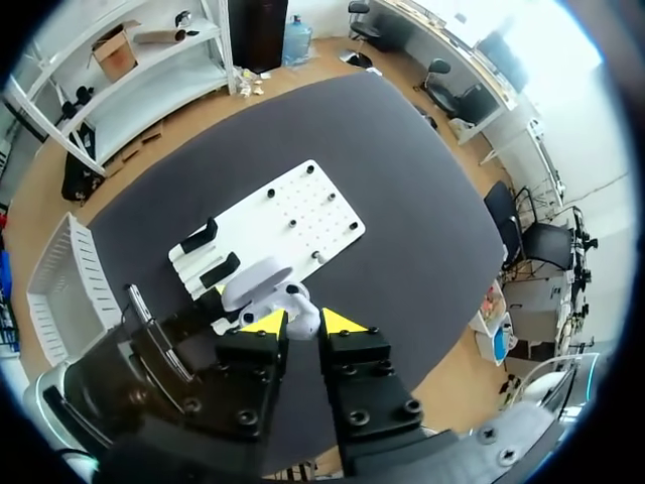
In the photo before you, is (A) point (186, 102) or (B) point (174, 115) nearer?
(A) point (186, 102)

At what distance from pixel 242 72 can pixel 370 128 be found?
1.333 meters

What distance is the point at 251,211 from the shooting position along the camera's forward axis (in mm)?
329

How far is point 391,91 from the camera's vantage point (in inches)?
18.25

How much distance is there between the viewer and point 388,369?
0.066 m

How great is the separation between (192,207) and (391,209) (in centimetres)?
35.5

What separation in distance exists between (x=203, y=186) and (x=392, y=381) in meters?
0.369

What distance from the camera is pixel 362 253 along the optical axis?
352 mm

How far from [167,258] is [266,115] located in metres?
0.327

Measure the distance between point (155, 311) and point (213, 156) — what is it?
0.290m

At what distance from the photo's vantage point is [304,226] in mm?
339

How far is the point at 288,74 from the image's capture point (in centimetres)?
131.0

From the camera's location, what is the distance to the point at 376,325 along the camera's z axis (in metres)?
0.331

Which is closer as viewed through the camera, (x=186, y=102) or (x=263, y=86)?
(x=186, y=102)

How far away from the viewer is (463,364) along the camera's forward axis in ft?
3.406

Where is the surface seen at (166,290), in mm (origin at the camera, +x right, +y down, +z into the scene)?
(-234, 91, 283)

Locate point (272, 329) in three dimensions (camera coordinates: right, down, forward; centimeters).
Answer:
(-1.7, 4.2, 8.9)

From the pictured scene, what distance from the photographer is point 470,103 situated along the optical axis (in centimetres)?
127.7

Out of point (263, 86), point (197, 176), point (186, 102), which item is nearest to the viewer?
point (197, 176)

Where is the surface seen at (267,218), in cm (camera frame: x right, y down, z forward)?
(-6.7, -2.7, 33.1)

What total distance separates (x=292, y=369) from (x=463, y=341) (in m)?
1.454

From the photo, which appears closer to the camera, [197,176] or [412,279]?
[197,176]

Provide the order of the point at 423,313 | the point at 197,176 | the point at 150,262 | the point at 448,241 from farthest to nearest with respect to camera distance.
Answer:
the point at 448,241
the point at 423,313
the point at 197,176
the point at 150,262
